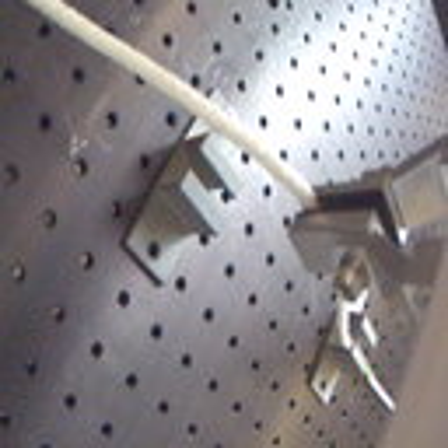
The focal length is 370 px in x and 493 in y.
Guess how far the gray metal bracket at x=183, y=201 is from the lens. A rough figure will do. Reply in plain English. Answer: Measured from the camera, the gray metal bracket at x=183, y=201 is 178 millimetres away.
